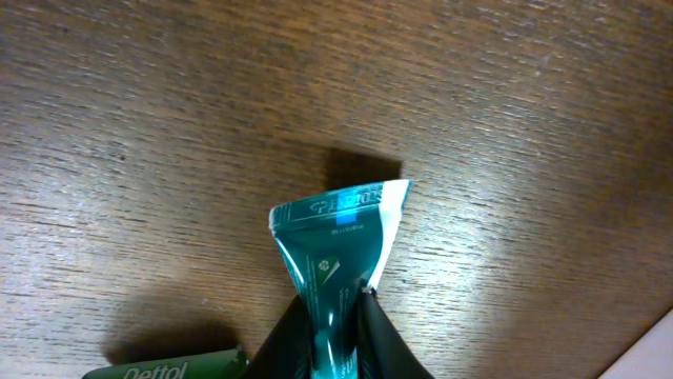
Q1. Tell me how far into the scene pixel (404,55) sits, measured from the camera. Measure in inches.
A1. about 2.8in

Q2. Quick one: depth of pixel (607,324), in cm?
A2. about 12.2cm

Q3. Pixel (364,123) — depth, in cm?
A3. about 7.9cm

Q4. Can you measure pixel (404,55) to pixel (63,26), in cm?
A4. about 6.7cm

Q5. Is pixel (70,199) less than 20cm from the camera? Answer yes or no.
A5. yes

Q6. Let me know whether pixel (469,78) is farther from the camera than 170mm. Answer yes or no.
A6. no

